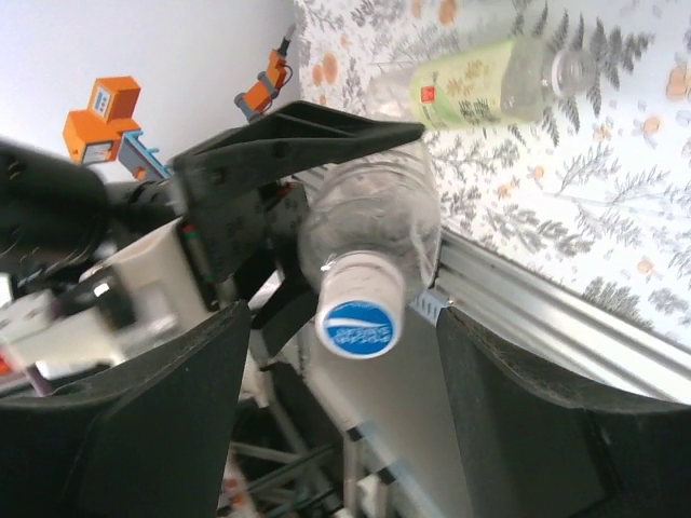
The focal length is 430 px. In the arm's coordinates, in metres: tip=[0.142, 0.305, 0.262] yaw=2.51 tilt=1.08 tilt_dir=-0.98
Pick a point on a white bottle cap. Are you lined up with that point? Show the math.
White bottle cap: pixel (361, 310)
Spot straight below the gripper: (342, 311)
Gap right in the picture ≈ 0.009 m
Gap up in the picture ≈ 0.006 m
Picture right, in the arm's axes = (cos(yaw), sin(yaw)) = (cos(2.51), sin(2.51)) = (-0.807, 0.590)
Picture up, in the arm's axes = (-sin(yaw), cos(yaw)) = (-0.590, -0.807)
Move = gap right * picture right + gap up * picture up = 0.009 * (-0.807, 0.590) + 0.006 * (-0.590, -0.807) = (-0.011, 0.000) m
Target = tip + move = (0.142, 0.305) + (-0.011, 0.000) = (0.131, 0.305) m
Length of the move = sqrt((-0.011)^2 + 0.000^2) = 0.011 m
Lined up (within 0.02 m)? 0.011 < 0.02, so yes
